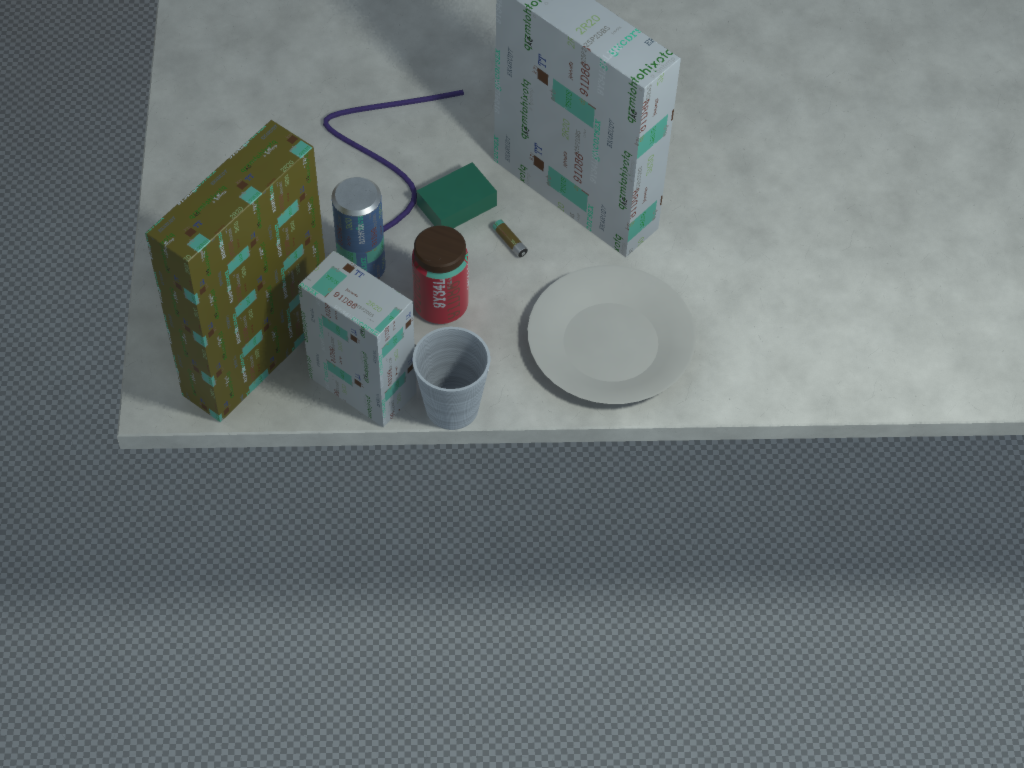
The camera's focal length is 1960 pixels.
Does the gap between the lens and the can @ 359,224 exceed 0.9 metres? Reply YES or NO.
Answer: YES.
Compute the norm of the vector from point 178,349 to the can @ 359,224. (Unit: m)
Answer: 0.24
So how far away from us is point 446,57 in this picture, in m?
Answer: 2.38
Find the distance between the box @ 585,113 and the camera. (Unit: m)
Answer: 2.09
